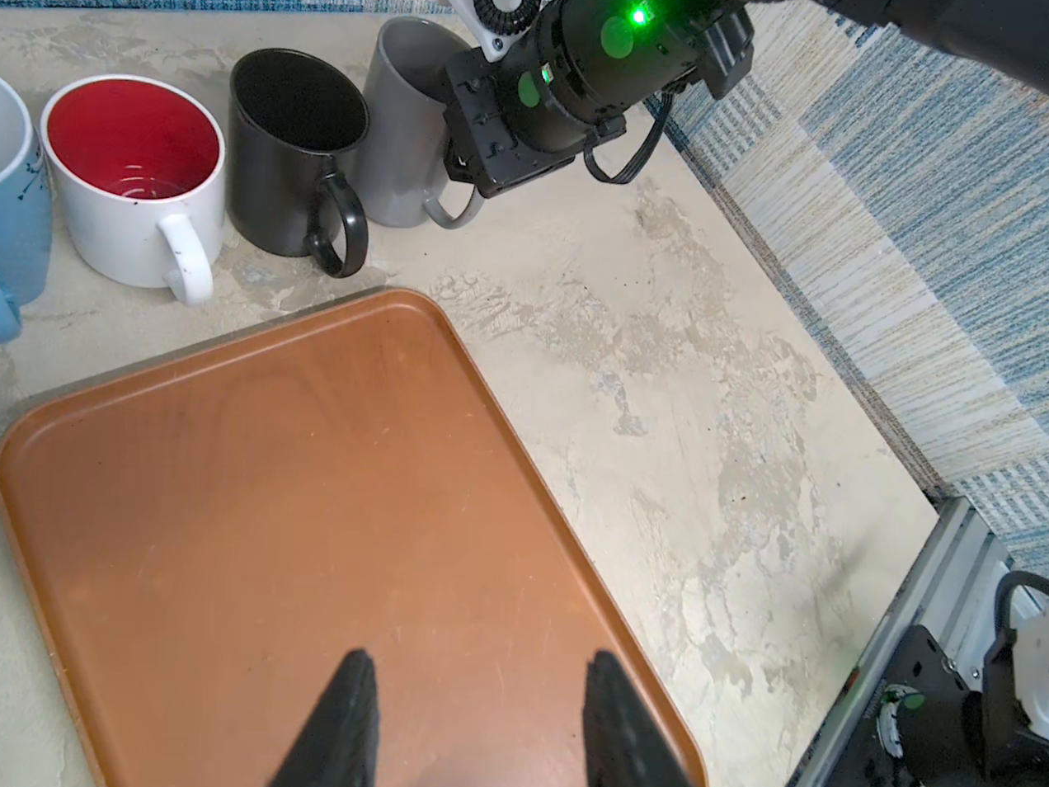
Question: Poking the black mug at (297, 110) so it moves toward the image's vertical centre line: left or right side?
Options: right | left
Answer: left

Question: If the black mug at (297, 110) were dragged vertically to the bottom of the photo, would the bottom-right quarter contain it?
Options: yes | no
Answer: no

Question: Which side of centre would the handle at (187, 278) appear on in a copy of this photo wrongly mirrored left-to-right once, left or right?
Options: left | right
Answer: right

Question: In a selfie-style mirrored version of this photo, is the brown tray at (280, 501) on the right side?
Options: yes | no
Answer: yes

